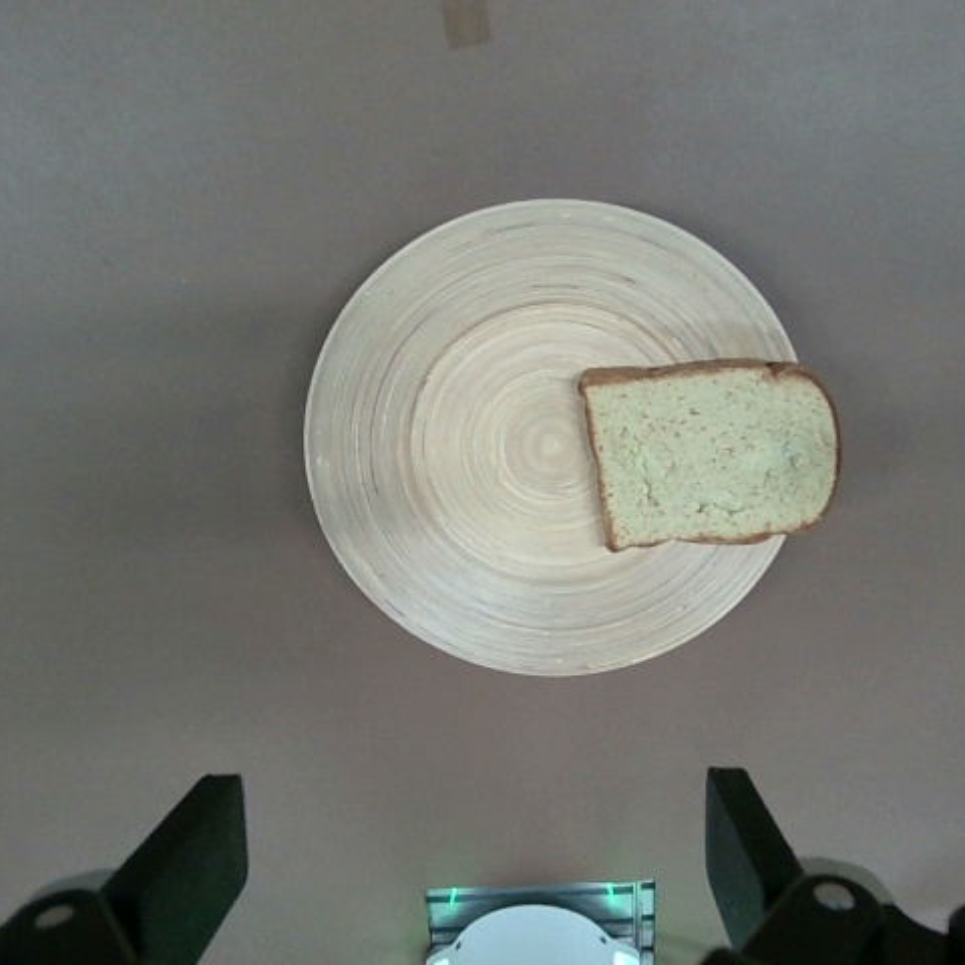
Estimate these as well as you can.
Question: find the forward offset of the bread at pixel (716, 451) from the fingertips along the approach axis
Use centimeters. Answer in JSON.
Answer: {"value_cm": 29.9}

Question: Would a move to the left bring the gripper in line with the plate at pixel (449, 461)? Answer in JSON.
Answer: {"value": true}

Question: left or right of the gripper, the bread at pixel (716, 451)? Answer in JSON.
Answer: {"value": "right"}

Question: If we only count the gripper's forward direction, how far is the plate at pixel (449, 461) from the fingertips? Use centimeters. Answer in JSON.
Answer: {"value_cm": 34.0}

